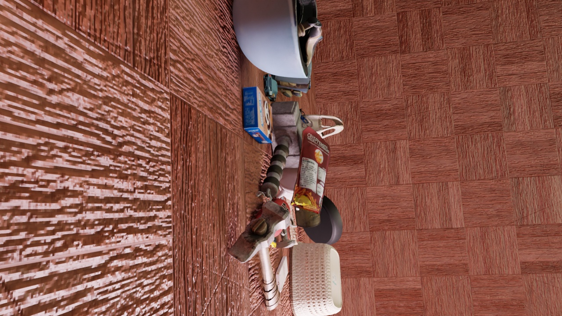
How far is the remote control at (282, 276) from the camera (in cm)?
107.8
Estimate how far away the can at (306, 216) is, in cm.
146.4
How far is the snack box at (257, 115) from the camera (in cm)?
87.1
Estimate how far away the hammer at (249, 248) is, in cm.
76.5
